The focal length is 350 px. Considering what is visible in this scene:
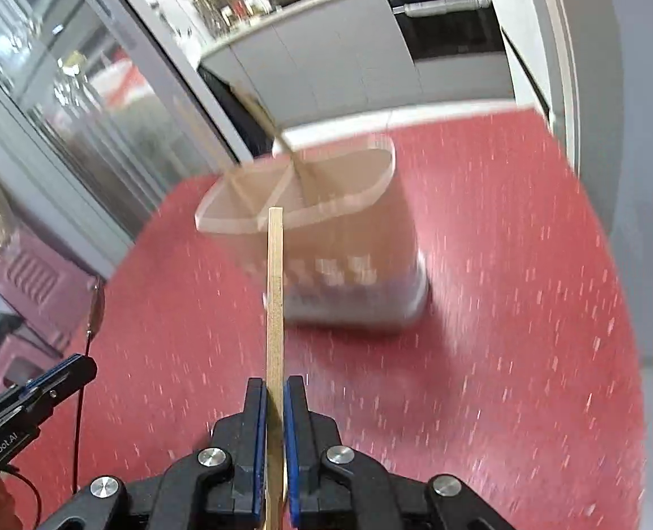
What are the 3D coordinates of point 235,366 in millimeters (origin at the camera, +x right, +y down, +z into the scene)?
(-86, 97, 313)

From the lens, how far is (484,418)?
0.202 meters

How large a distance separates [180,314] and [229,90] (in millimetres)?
809

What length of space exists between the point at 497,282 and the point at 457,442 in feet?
0.449

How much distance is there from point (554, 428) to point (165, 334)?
0.413 metres

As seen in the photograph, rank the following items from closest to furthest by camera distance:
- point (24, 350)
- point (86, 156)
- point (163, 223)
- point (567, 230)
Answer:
1. point (567, 230)
2. point (163, 223)
3. point (86, 156)
4. point (24, 350)

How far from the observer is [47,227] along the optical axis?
1.180m

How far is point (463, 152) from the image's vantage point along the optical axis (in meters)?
0.417

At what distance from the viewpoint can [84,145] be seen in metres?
0.811

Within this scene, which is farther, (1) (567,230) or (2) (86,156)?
(2) (86,156)

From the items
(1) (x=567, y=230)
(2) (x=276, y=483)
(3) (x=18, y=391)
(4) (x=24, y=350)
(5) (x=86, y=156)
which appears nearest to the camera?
(2) (x=276, y=483)

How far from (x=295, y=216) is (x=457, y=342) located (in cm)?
15.3

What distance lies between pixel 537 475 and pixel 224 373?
0.283 m

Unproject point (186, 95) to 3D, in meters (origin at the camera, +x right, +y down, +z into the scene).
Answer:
(-0.253, -0.334, 0.576)

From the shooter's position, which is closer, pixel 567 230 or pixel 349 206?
pixel 349 206

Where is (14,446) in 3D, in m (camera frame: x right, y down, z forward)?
(-0.153, 0.088, 0.102)

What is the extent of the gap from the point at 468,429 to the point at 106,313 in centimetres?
54.7

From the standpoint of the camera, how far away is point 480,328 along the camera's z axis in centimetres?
25.0

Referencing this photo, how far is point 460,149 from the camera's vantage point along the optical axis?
1.388 ft

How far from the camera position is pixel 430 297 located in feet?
0.948

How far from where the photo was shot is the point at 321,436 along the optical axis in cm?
8.6

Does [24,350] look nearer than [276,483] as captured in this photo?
No

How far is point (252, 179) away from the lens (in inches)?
11.33
